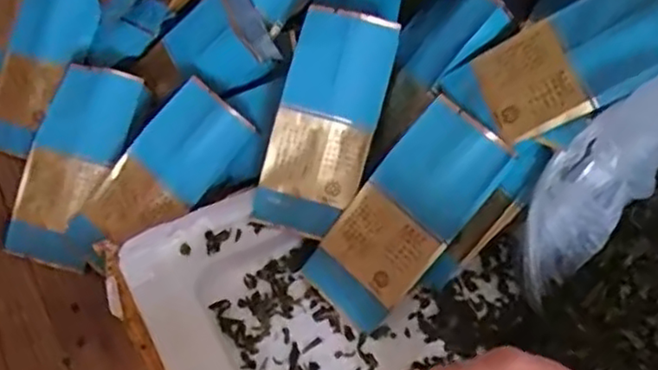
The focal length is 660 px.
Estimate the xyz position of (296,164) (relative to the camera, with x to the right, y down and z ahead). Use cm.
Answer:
(-1.8, -1.2, 37.7)

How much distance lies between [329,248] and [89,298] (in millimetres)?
148

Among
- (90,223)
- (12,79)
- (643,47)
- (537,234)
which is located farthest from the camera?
(12,79)

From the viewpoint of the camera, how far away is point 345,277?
38.0 cm

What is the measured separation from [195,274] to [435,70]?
0.177m

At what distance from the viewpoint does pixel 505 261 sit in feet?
1.334

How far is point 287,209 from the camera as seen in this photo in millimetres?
381

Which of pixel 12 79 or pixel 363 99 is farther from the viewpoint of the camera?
pixel 12 79

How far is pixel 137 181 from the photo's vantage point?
15.43 inches

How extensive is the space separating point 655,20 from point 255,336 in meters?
0.260

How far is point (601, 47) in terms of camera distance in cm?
33.2

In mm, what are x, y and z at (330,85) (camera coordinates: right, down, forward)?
(1, -56, 374)

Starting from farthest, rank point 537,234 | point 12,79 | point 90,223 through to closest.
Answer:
point 12,79 → point 90,223 → point 537,234

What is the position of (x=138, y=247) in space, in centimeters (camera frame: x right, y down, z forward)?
(-10.2, 3.4, 35.8)

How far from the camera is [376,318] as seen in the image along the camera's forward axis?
37.0 cm

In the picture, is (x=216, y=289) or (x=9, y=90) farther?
(x=9, y=90)

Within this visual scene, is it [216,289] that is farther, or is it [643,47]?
[216,289]

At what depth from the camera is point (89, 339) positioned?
1.260 ft

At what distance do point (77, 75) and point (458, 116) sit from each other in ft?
0.786

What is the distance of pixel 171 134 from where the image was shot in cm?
39.2

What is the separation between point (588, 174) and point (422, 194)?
0.086m

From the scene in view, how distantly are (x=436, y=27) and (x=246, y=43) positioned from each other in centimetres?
11.7

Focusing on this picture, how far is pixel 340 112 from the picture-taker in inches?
14.78
